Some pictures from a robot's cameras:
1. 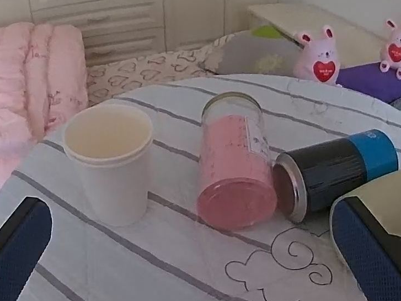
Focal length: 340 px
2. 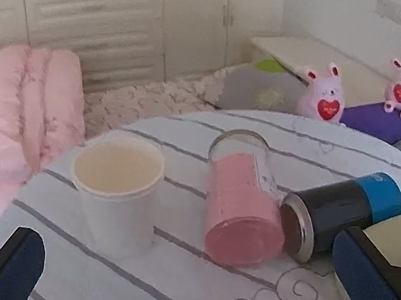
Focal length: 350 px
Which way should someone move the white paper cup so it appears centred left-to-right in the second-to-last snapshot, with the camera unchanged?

Right.

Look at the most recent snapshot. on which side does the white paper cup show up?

Left.

